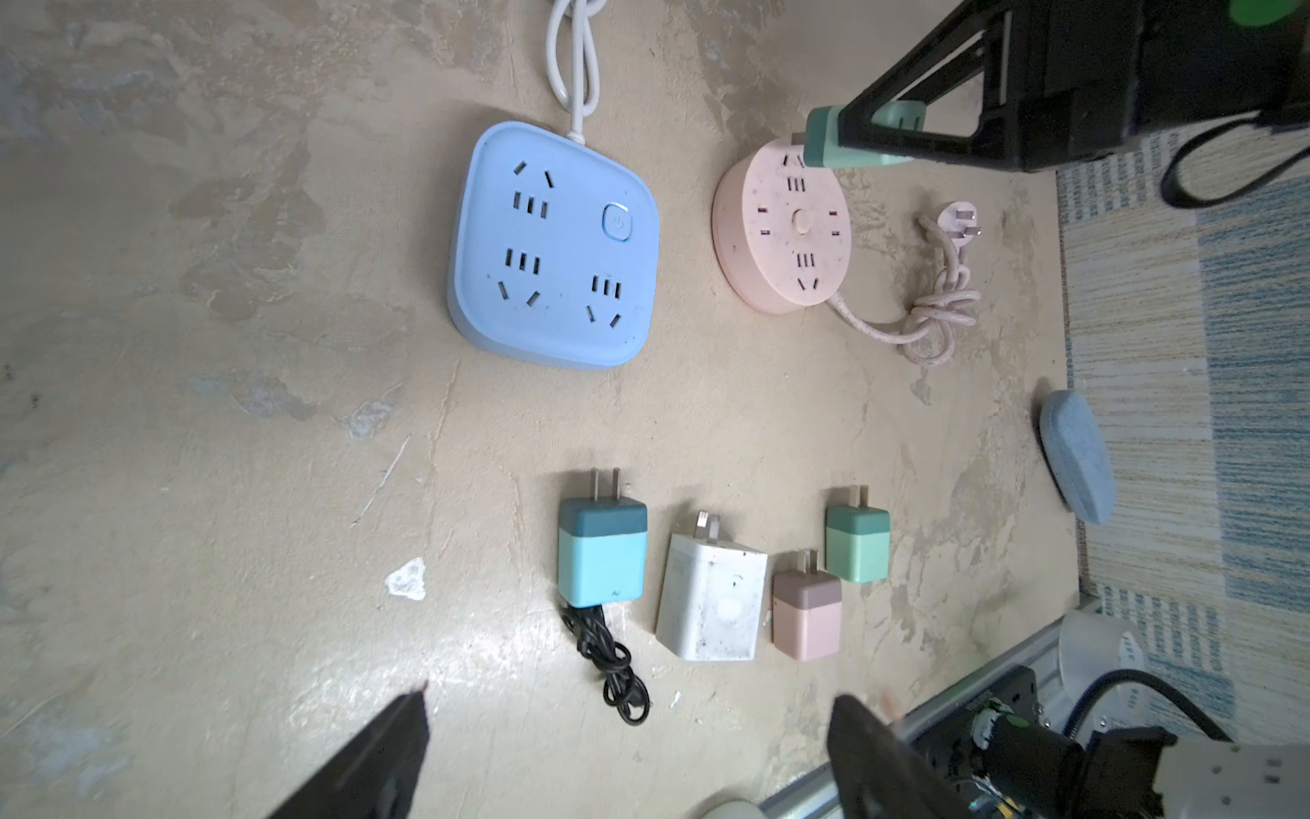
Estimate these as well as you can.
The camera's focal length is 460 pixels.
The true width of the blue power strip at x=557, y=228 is 90 mm.
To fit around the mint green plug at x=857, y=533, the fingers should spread 46 mm.
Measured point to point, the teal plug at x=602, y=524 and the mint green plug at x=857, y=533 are 200 mm apart.
